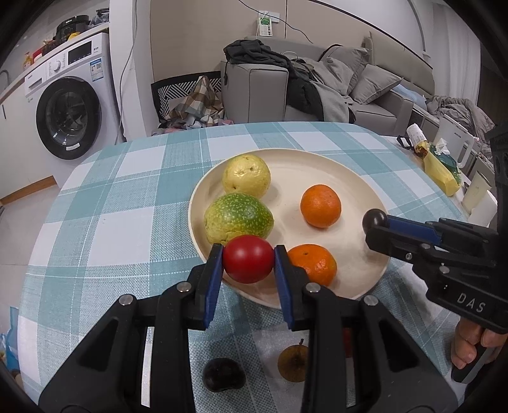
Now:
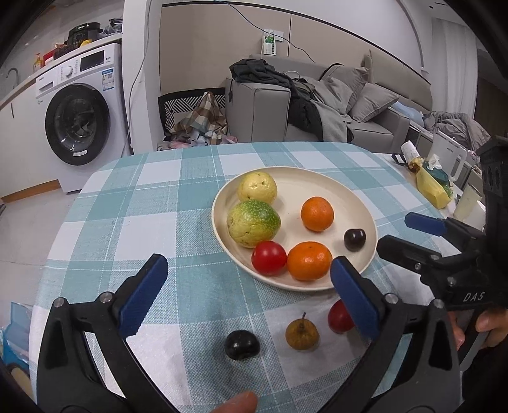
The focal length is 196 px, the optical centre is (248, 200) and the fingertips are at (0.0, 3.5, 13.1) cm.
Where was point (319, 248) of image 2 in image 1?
[318, 253]
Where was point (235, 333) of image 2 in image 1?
[215, 360]
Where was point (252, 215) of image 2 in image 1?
[234, 216]
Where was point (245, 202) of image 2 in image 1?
[228, 195]
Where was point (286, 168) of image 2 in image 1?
[283, 150]
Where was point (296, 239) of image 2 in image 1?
[294, 239]
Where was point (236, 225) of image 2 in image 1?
[212, 229]
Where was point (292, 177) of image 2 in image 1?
[290, 160]
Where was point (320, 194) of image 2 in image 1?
[323, 181]
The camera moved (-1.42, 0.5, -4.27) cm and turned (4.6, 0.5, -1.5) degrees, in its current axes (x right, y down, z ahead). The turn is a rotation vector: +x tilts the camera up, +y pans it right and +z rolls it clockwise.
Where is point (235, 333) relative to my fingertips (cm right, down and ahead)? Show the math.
Match in image 1: (215, 360)
Lens distortion: too large to triangulate
Estimated depth ≈ 11.8 cm
Right of the camera ≈ -0.9 cm
Down from the camera ≈ 9.7 cm
Offset = (right, down, depth) - fingertips = (-0.9, 9.7, 11.8) - (0.0, 3.5, 13.1) = (-0.9, 6.2, -1.3) cm
Between the fingers? no
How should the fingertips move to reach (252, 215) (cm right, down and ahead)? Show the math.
Match in image 1: (234, 216)
Lens distortion: small
Corrected for the turn = (234, 216) rotated by (-4.6, -0.5, 1.5) degrees = (232, 232)
Shift in x = 232 - 252 = -20 px
Pixels from centre = 232 - 248 = -16 px
Depth = (focal length · move right - pixels from centre · move ahead) / shift = (196 · (-1.42) - (-16) · (-4.27)) / (-20) = (-278.32 - 68.32) / (-20) = -346.64 / (-20) = 17.3 cm
Right of the camera = (x - centre x) · depth / focal length = (252 - 248) · 17.3 / 196 = 0.4 cm
Down from the camera = (y - centre y) · depth / focal length = (215 - 200) · 17.3 / 196 = 1.3 cm
Offset = (right, down, depth) - fingertips = (0.4, 1.3, 17.3) - (0.0, 3.5, 13.1) = (0.4, -2.2, 4.2) cm
Between the fingers? no
